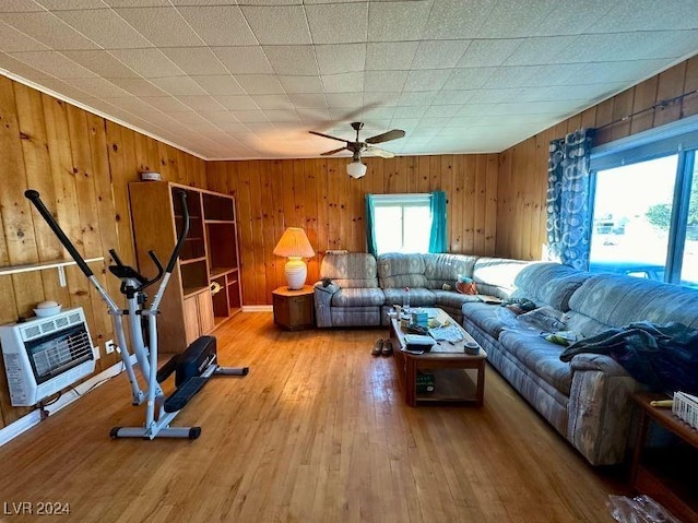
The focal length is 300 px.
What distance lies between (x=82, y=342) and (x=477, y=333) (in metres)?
3.53

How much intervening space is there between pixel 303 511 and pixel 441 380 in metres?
1.57

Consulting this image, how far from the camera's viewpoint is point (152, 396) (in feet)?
6.70

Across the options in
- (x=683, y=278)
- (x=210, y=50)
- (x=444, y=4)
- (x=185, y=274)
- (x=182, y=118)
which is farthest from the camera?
(x=185, y=274)

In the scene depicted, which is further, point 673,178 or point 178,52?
point 673,178

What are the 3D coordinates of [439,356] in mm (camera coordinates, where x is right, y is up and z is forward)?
(672, -703, 2240)

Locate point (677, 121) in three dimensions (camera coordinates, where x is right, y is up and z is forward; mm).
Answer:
(2303, 978, 2117)

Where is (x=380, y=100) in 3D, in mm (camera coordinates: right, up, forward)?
(276, 1391, 2628)

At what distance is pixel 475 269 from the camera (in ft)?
13.7

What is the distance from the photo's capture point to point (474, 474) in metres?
1.67

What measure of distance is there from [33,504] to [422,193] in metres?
4.75

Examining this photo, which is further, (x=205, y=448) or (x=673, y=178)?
(x=673, y=178)

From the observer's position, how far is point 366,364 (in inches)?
118

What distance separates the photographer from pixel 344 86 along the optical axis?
233 centimetres

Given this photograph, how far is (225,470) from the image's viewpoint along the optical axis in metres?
1.73

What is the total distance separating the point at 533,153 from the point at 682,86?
1.74 m

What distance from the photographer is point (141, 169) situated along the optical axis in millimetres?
3369

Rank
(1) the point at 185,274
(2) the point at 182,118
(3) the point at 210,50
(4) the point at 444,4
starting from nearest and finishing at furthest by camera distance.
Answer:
(4) the point at 444,4
(3) the point at 210,50
(2) the point at 182,118
(1) the point at 185,274

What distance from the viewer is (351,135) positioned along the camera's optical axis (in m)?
3.61

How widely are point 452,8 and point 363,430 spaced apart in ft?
8.17

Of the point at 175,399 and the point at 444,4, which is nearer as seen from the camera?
the point at 444,4

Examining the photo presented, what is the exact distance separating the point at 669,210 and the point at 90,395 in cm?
488

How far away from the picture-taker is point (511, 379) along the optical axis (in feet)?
8.15
